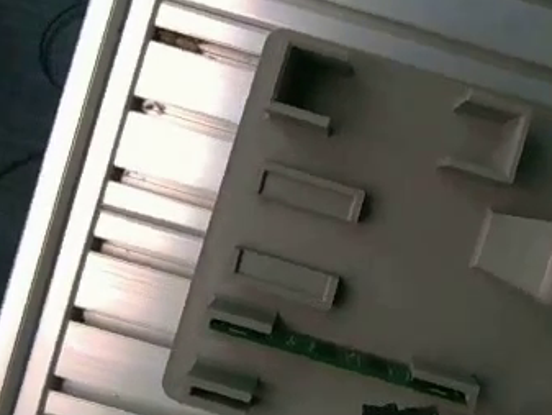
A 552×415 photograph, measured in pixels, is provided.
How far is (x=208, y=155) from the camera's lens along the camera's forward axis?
0.360 m

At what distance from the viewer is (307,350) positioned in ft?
1.094

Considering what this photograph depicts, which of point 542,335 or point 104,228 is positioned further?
point 104,228

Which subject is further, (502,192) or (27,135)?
(27,135)

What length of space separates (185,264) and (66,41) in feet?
3.180

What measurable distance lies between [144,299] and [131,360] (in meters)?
0.034

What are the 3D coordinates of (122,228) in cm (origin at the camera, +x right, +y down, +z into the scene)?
(-8.3, 1.1, 36.8)

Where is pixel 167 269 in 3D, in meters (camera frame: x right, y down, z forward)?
(-0.058, 0.034, 0.367)

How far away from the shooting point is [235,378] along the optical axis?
34.8cm

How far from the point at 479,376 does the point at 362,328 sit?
6.9cm

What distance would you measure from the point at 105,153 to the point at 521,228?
22.3 cm

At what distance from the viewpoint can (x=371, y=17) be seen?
0.350 meters

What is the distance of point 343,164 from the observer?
34.6 centimetres

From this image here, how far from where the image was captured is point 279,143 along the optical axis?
0.349 m

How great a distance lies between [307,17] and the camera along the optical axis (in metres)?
0.353

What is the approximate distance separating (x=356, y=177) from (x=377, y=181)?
12 millimetres

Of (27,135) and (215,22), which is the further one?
(27,135)

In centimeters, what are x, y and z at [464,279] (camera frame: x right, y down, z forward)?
(10.2, 3.9, 34.3)

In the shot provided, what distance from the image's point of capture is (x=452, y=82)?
1.114 feet

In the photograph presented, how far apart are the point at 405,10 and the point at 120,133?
170 millimetres

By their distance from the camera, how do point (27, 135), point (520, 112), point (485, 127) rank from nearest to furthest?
point (520, 112) < point (485, 127) < point (27, 135)

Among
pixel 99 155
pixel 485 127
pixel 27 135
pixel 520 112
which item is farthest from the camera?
pixel 27 135

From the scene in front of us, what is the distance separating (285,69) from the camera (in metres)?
0.313
